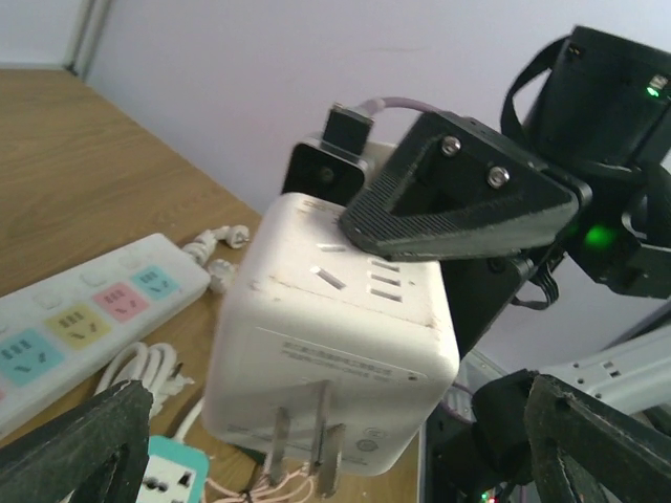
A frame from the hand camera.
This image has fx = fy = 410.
**Question:** The distance from the gripper fingertips to the plug at <175, 472> is what? I need it in centimetres. Roughly is fine.
**Answer:** 23 centimetres

